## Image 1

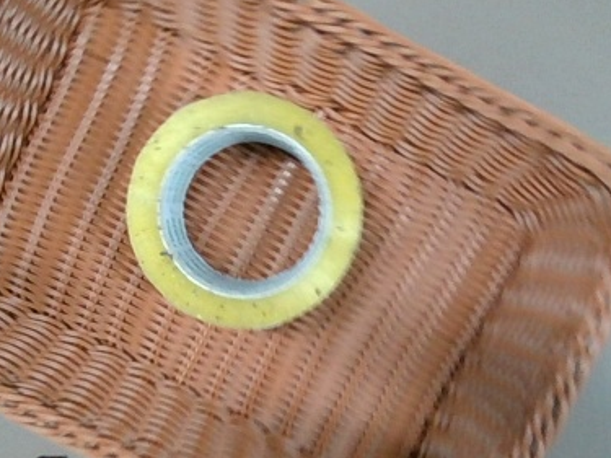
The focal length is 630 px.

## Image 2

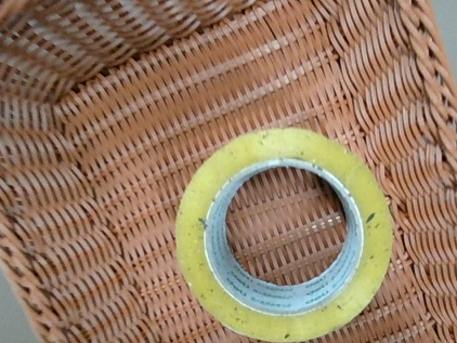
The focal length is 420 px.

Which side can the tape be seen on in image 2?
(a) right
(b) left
(a) right
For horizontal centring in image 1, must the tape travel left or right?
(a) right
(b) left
(a) right
